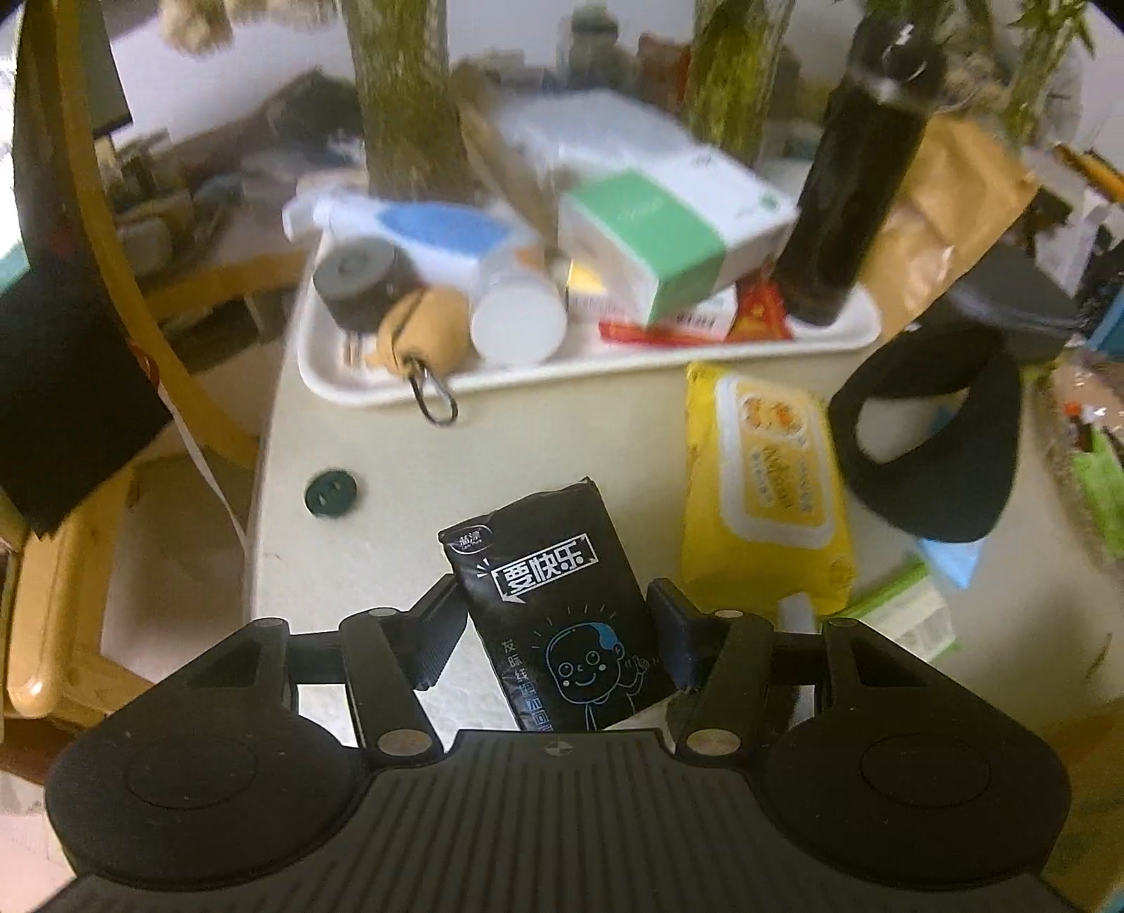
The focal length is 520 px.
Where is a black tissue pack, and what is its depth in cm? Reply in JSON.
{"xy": [556, 596], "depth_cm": 13.9}
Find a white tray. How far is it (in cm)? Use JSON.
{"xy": [492, 383], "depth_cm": 29.1}
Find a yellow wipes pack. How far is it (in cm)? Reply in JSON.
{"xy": [762, 491], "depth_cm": 22.9}
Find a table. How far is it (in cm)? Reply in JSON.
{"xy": [394, 449], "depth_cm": 28.5}
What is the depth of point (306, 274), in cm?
37.1
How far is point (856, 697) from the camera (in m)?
0.063
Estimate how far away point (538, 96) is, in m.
0.372
